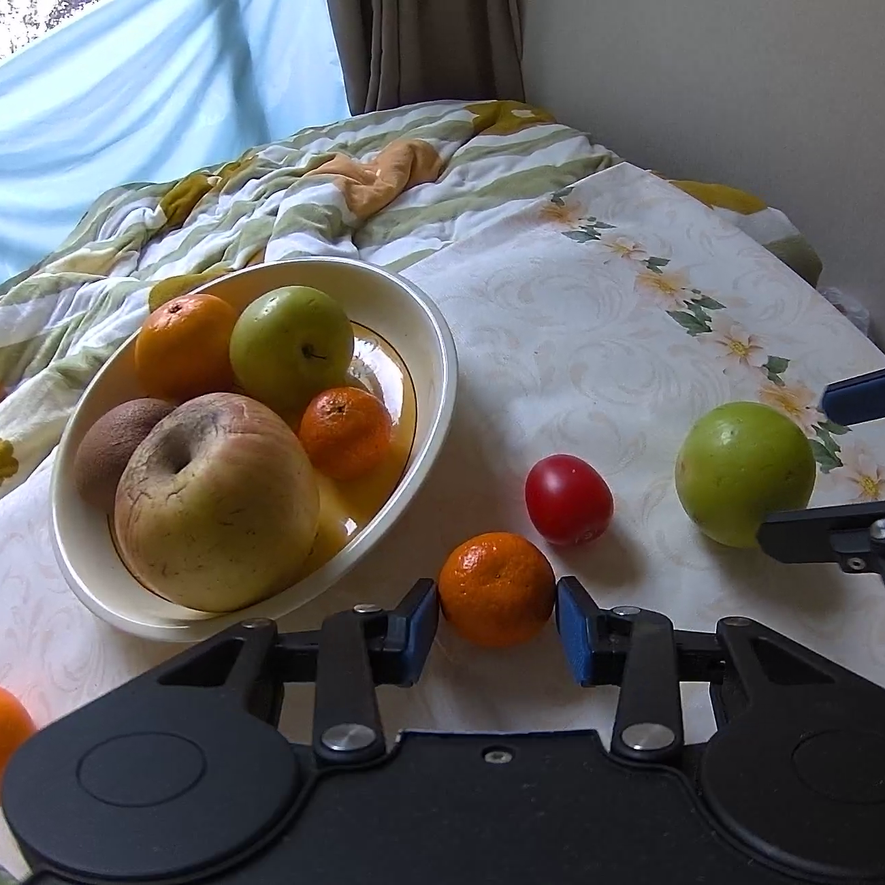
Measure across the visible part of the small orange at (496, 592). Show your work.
Physical span ≈ 3.4 cm
Edge pixels: (496, 532), (496, 647)
Span in the image = 647 - 532 = 115 px
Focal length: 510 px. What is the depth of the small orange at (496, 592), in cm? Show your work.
Depth = focal length * physical span / span in the image = 510 * 3.4 / 115 = 15.1 cm
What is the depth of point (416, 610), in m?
0.12
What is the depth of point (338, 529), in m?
0.18
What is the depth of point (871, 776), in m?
0.04
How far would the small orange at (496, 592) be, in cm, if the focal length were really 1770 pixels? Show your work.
Depth = focal length * physical span / span in the image = 1770 * 3.4 / 115 = 52.3 cm
